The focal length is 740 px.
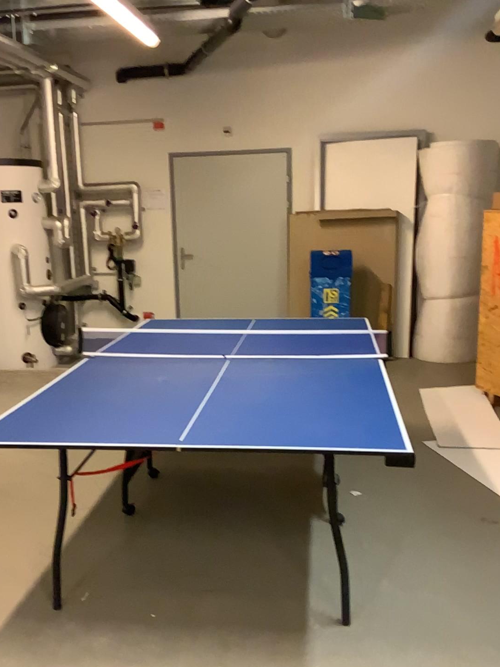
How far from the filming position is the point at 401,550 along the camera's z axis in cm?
324

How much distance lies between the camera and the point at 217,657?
8.16 ft

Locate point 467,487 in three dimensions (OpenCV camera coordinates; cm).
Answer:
(116, 83, 396)

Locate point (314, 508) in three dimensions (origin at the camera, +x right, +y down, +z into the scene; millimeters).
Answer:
(331, 895, 3749)

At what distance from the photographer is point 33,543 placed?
3.36 meters

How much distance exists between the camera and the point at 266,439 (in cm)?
238

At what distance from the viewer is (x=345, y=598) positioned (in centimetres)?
270

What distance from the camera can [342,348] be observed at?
12.2 feet

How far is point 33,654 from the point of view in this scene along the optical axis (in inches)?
98.7

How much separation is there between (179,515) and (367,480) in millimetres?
1093

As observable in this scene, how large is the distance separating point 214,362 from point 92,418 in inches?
37.1

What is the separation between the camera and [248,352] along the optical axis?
3.68m

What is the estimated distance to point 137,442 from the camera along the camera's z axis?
7.79 feet

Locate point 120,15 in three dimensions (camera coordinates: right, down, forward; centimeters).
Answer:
(-83, -204, 479)

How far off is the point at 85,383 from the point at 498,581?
1.90 m
